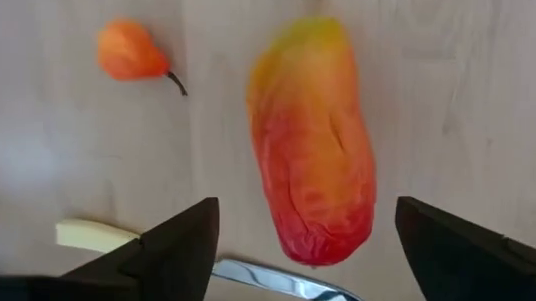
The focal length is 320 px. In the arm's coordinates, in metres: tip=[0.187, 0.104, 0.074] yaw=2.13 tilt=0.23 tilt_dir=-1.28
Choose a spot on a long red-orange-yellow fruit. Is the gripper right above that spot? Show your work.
Long red-orange-yellow fruit: at (311, 137)
Spot straight below the gripper: (314, 180)
Offset right in the image: about -0.003 m
Offset up in the image: about 0.017 m
Image right, in the arm's axes = (cos(yaw), sin(yaw)) = (cos(2.13), sin(2.13)) = (-0.531, 0.848)
Image up, in the arm's axes = (-sin(yaw), cos(yaw)) = (-0.848, -0.531)
Move = offset right * image right + offset up * image up = -0.003 * (-0.531, 0.848) + 0.017 * (-0.848, -0.531) = (-0.013, -0.012) m
Target = tip + move = (0.187, 0.104) + (-0.013, -0.012) = (0.174, 0.092) m
Length of the move = sqrt((-0.013)^2 + (-0.012)^2) = 0.018 m
Lined up (within 0.02 m)? 0.018 < 0.02, so yes
